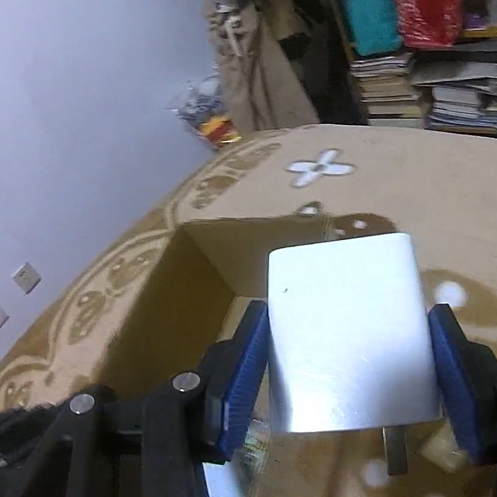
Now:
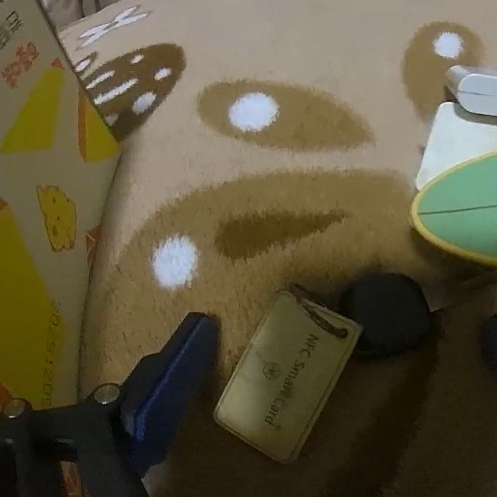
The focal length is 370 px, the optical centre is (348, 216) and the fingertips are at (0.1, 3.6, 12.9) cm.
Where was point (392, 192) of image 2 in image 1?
out of view
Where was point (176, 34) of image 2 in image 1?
[386, 207]
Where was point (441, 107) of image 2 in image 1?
out of view
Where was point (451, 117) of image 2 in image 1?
out of view
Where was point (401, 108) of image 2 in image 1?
out of view
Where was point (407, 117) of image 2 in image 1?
out of view
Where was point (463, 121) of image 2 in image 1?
out of view
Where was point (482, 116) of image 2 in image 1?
out of view
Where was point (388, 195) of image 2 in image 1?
out of view
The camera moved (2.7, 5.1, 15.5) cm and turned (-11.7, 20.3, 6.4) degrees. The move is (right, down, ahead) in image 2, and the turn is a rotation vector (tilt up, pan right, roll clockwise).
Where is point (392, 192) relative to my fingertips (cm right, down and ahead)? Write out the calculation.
Same point in image 1: out of view, so can't triangulate
Depth by eye ≈ 14.4 cm
Right of the camera = (x - centre x) × depth / focal length = (392 - 348) × 14.4 / 370 = 1.7 cm
Down from the camera = (y - centre y) × depth / focal length = (192 - 216) × 14.4 / 370 = -0.9 cm
From the fingertips = (right, down, depth) - fingertips = (1.7, -0.9, 14.4) - (0.1, 3.6, 12.9) = (1.6, -4.5, 1.5) cm
Between the fingers? no
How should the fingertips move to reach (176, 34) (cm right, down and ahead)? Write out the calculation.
Same point in image 1: (386, 207)
Lens distortion: too large to triangulate
Depth by eye ≈ 24.5 cm
Right of the camera ≈ -13.7 cm
Down from the camera ≈ -14.5 cm
From the fingertips = (right, down, depth) - fingertips = (-13.7, -14.5, 24.5) - (0.1, 3.6, 12.9) = (-13.8, -18.1, 11.6) cm
Between the fingers? no
